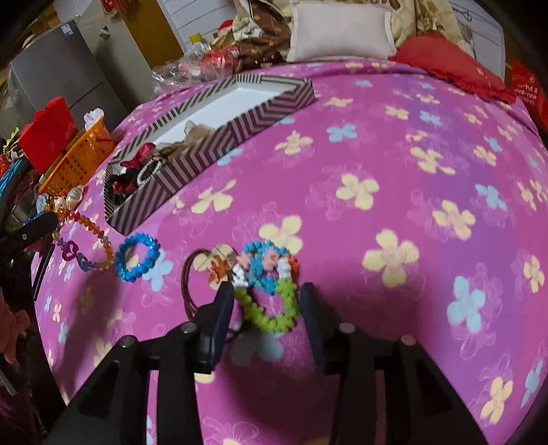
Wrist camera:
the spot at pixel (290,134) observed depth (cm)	22.7
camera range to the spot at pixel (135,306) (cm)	15.8
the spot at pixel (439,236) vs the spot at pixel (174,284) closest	spot at pixel (439,236)
